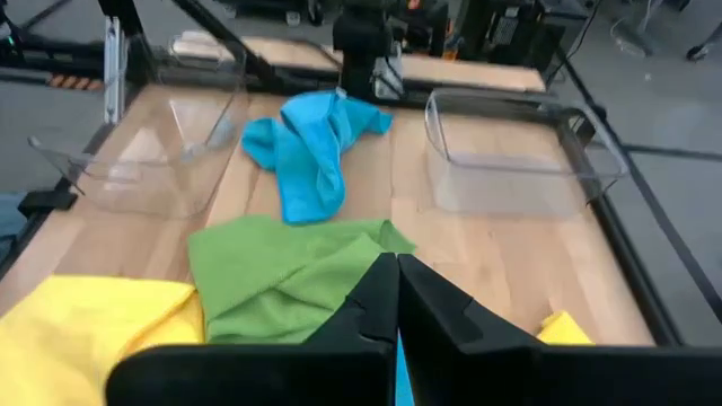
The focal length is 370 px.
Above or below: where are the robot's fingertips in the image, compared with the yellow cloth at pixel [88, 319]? In the image, the robot's fingertips are above the yellow cloth at pixel [88, 319].
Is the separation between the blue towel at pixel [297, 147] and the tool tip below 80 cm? yes
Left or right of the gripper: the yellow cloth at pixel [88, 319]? With respect to the fingers, the yellow cloth at pixel [88, 319] is located on the left.
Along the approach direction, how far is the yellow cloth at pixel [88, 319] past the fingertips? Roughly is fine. To be level with the yellow cloth at pixel [88, 319], the gripper must still advance 18 cm.
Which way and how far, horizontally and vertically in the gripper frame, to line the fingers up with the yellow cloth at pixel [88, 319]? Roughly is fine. The alignment correction needed for the yellow cloth at pixel [88, 319] in the gripper's frame is 26 cm to the left and 16 cm down.
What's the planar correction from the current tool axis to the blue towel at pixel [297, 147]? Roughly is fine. Aligning the claw with the blue towel at pixel [297, 147] in gripper coordinates takes 10 cm to the left and 4 cm down.
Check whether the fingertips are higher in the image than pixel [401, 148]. No.
